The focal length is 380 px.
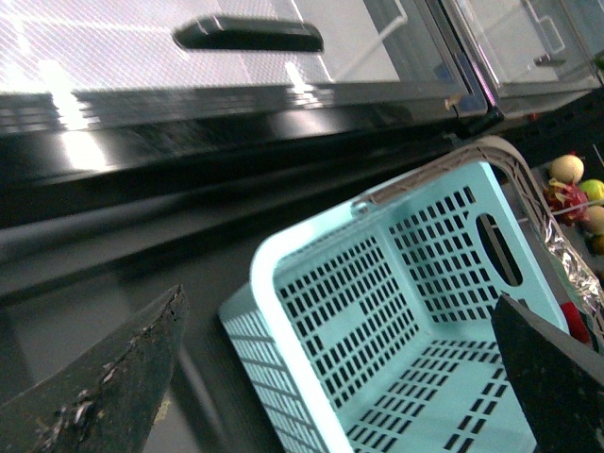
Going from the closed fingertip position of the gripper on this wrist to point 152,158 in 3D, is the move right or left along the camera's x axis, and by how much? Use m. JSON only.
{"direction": "left", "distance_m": 0.123}

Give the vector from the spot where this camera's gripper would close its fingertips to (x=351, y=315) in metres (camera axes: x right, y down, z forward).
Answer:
(0.060, 0.100, 0.432)

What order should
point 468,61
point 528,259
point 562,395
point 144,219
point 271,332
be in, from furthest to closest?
point 468,61 → point 528,259 → point 144,219 → point 271,332 → point 562,395

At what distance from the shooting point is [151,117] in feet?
0.954

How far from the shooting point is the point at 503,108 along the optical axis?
26.25 inches

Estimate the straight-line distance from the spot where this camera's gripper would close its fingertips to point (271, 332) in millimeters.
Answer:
160

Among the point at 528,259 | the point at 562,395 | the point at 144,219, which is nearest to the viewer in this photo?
the point at 562,395

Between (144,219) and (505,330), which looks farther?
(144,219)

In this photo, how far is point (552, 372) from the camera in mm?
79

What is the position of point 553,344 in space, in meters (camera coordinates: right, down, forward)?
(0.053, 0.024, 0.079)

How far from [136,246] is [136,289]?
61 mm

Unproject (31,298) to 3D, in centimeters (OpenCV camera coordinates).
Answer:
(-23.4, 5.8, 32.3)

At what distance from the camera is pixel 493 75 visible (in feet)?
2.274

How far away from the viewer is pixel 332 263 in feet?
1.798

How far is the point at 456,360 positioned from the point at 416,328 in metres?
0.093

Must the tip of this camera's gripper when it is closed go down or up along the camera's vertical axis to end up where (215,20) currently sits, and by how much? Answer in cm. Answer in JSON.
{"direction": "up", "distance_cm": 21.6}

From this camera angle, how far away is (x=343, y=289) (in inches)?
21.18

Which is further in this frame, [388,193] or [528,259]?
[528,259]

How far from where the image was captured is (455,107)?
0.578 metres

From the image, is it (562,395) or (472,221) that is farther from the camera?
(472,221)

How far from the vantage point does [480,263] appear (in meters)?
0.519

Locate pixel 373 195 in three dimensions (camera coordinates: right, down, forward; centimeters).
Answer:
(5.9, -3.0, 31.3)

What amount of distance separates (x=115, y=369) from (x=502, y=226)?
1.671ft

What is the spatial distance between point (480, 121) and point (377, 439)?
0.546 metres

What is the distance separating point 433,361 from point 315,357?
0.179 metres

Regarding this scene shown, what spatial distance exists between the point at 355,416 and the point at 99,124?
435 mm

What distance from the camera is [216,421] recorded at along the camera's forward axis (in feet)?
1.273
